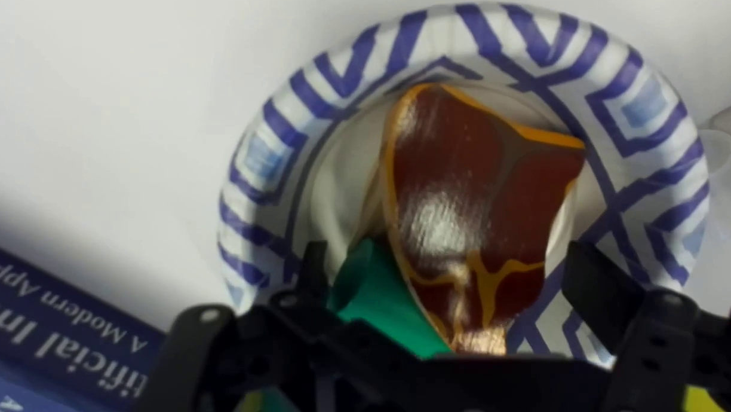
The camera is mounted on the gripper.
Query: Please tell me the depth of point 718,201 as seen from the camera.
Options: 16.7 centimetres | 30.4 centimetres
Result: 16.7 centimetres
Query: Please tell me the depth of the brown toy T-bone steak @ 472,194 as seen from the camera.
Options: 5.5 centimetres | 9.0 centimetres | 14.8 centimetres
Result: 14.8 centimetres
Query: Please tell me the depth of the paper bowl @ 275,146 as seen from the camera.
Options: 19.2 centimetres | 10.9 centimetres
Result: 10.9 centimetres
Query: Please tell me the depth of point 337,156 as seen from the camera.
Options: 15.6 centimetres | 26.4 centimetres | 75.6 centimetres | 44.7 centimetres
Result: 15.6 centimetres
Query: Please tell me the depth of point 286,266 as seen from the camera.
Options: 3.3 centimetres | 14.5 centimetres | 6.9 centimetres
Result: 14.5 centimetres
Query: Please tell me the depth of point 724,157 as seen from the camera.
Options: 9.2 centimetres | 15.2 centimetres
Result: 15.2 centimetres
